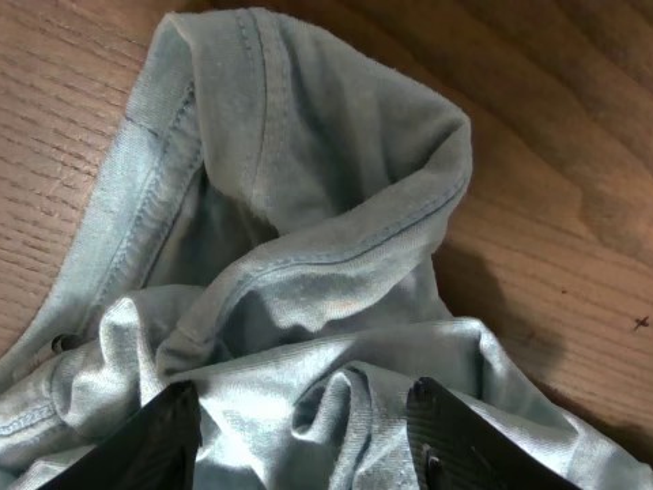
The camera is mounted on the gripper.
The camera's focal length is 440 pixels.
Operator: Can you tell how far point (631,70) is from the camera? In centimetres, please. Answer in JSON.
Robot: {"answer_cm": 11.1}
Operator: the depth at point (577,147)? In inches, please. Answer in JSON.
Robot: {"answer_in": 4.7}
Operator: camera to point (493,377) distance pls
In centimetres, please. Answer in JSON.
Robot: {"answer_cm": 13.0}
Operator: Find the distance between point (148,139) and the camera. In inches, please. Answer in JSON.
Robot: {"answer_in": 4.0}
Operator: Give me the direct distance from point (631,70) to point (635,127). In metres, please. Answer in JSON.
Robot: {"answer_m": 0.015}
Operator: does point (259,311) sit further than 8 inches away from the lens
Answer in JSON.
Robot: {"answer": false}
